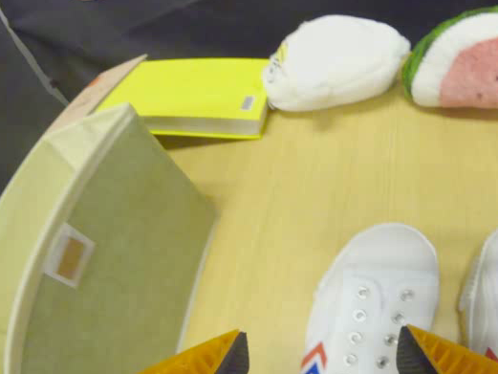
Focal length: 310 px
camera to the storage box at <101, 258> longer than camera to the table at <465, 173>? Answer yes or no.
no
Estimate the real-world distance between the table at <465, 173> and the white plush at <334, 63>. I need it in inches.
About 7.8 in.
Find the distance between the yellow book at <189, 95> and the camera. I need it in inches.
I'd estimate 16.7 in.
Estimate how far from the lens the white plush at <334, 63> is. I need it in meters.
That's 0.313 m.
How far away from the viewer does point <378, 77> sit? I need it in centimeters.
Looks like 31.1 cm.
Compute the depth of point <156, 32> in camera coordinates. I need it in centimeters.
Somewhere near 61.2 cm.
